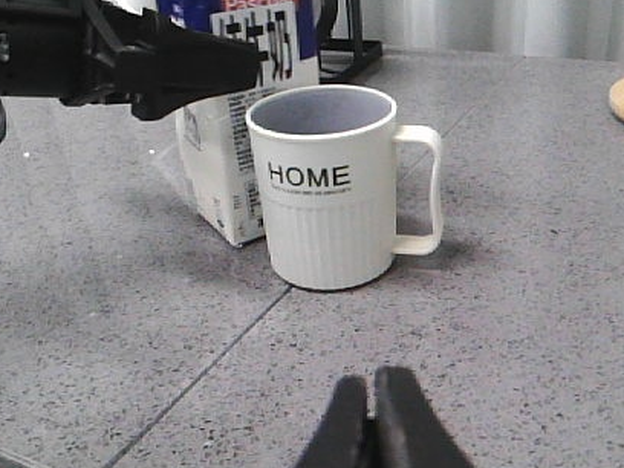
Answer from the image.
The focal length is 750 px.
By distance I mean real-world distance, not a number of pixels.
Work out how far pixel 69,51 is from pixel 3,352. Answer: 0.160 meters
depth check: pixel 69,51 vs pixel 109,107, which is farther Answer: Pixel 109,107
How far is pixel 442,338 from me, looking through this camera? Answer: 0.382 meters
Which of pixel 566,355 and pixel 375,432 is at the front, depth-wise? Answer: Pixel 375,432
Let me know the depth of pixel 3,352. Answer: 0.409 meters
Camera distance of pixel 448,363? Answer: 0.365 meters
